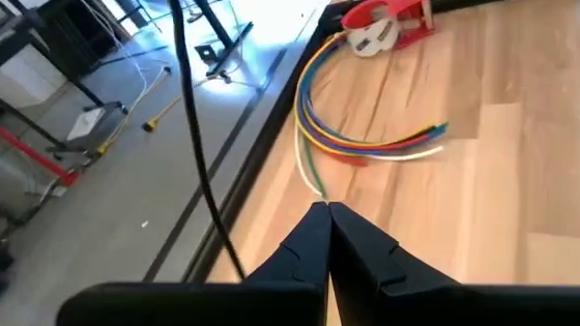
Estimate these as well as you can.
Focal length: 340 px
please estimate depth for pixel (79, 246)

approximately 2.053 m

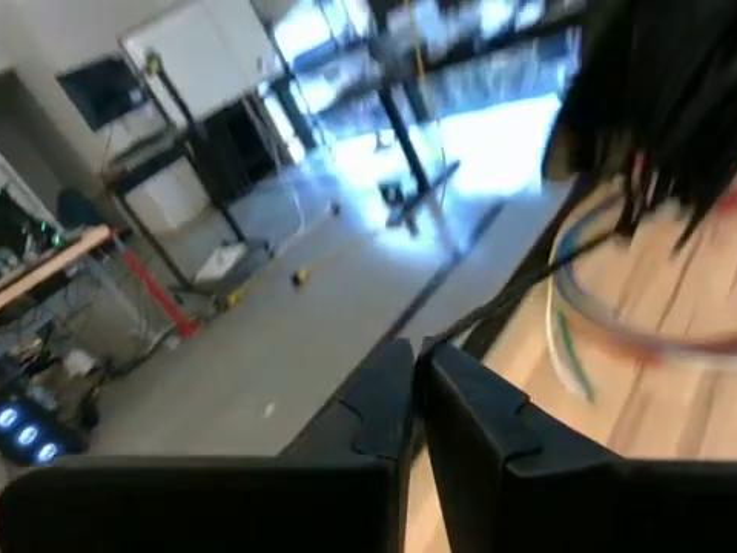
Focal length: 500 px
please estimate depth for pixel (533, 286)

approximately 0.551 m

